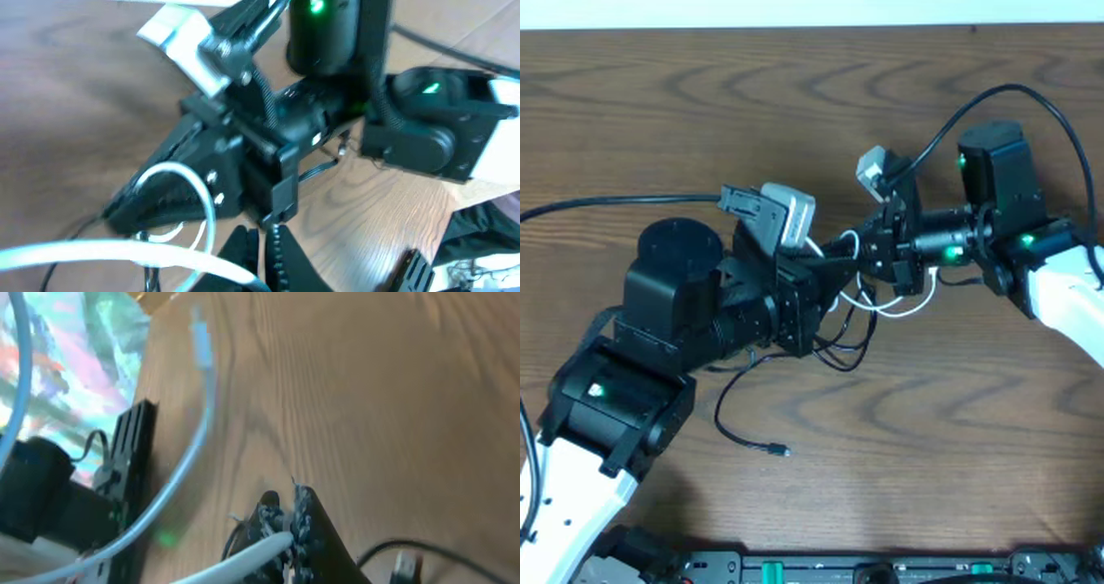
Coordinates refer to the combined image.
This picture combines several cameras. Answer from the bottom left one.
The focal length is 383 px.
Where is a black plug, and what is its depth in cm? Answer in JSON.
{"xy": [405, 568], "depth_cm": 25.0}
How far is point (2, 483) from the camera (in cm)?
33.6
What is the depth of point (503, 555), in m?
0.22
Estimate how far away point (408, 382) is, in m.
0.34
